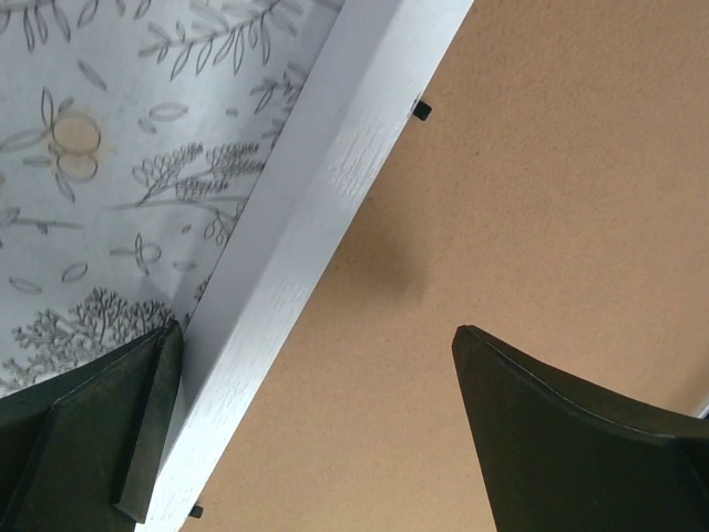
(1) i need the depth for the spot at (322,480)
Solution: 21.5 cm
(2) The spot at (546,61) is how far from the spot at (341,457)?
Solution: 17.5 cm
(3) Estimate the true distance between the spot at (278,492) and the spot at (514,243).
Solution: 14.5 cm
